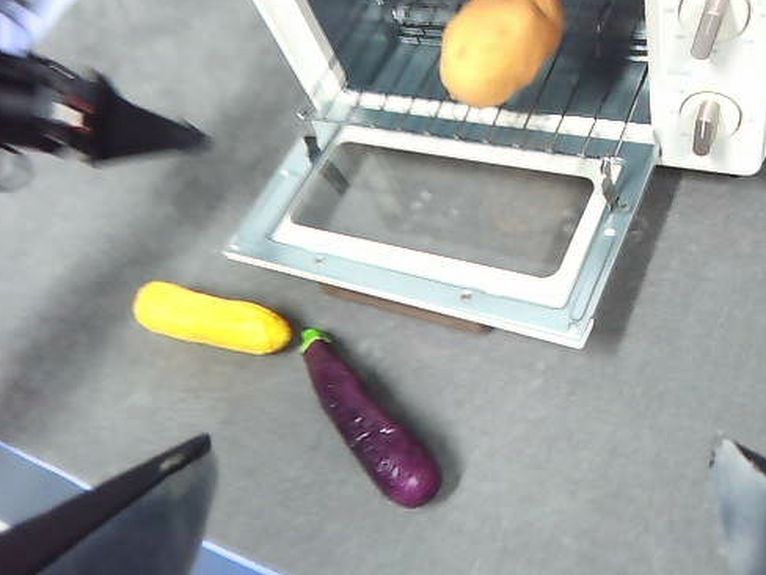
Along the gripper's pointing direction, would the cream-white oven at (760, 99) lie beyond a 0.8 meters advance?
Nope
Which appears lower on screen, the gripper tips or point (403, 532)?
Point (403, 532)
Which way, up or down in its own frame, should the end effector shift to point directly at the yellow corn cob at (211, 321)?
down
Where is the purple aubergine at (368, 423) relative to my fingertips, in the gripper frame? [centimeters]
left: 6.0, down: 14.9 and forward: 27.1
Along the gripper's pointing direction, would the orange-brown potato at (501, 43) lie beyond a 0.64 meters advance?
Nope
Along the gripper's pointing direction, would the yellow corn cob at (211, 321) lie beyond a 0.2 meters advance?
Yep
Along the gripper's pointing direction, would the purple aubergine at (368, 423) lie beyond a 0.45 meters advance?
Nope
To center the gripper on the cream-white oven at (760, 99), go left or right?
right
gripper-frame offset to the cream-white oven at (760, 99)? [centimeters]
right: 17.3, up: 4.0 and forward: 32.0
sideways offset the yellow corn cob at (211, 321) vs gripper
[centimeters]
left: 18.8
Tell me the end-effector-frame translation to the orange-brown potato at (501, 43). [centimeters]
right: 2.3, up: 7.1 and forward: 35.5
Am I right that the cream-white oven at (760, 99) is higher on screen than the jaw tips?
Yep
